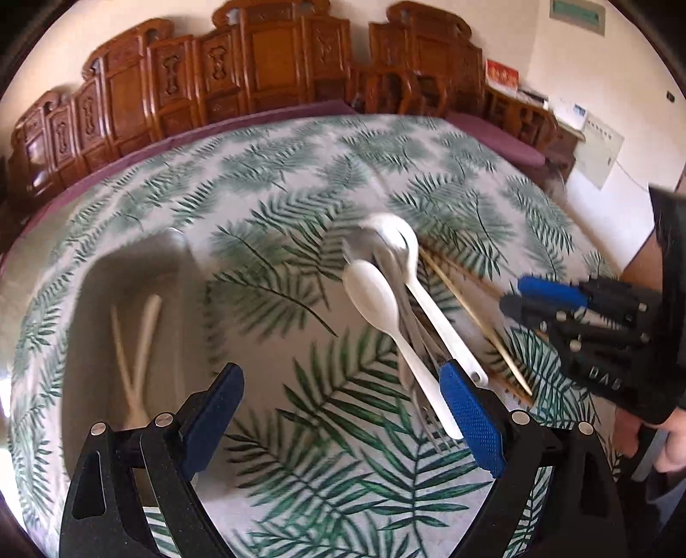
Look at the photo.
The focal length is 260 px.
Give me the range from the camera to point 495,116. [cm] 103.3 cm
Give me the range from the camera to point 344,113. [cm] 85.3 cm
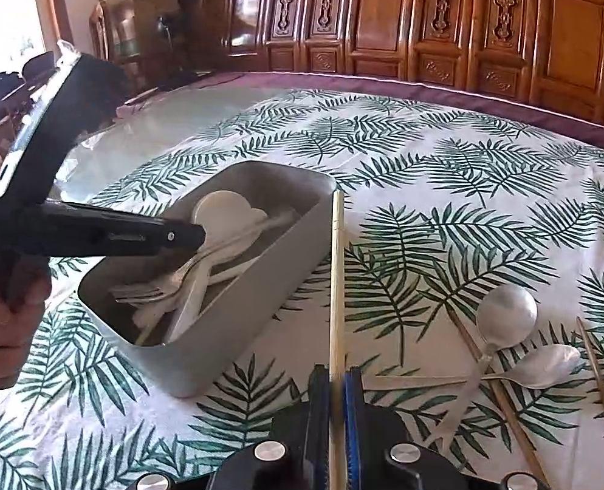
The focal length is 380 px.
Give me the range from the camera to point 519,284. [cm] 25.8 cm
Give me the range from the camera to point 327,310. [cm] 26.6 cm
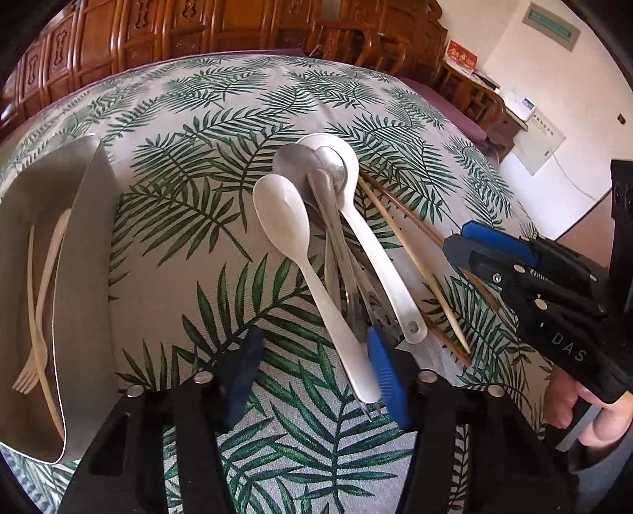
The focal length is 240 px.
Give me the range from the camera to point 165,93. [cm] 23.1 cm
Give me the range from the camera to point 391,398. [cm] 7.8 cm
